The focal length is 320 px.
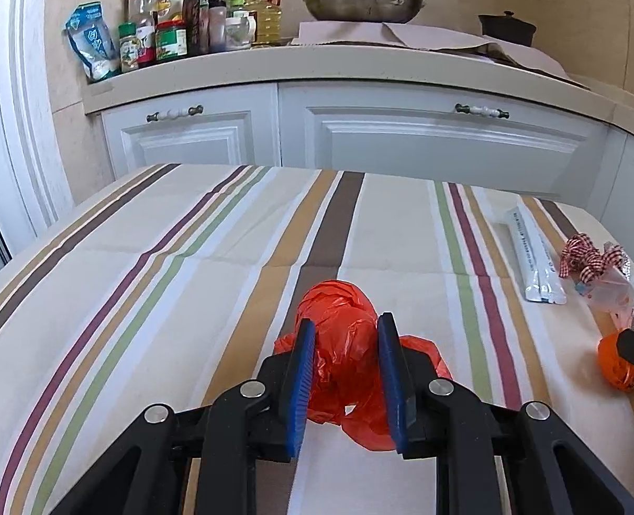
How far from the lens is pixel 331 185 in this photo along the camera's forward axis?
402 millimetres

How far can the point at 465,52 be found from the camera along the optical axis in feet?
1.628

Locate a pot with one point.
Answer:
(506, 28)

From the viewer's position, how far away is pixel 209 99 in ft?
1.685

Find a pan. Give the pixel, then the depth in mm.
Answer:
[362,1], 552 mm

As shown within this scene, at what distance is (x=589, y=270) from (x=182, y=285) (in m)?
0.356

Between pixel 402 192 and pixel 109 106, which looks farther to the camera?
pixel 109 106

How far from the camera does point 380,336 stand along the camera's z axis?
106 mm

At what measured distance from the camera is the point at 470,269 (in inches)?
10.09

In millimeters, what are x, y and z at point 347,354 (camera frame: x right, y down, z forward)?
(10, 34, 109)

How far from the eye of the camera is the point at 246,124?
54.8 centimetres

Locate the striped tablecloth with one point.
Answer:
[158,273]

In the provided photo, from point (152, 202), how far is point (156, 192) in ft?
0.105

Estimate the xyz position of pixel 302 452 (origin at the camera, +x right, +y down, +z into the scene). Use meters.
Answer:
(-0.009, 0.100, 0.143)

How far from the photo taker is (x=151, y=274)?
262 millimetres

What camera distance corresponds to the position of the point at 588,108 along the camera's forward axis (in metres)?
0.471

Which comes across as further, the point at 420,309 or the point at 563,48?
the point at 563,48

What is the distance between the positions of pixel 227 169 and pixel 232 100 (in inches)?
6.24

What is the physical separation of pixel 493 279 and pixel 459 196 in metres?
0.165

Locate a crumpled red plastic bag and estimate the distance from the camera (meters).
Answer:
[338, 315], 0.124 meters

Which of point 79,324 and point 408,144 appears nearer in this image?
point 79,324
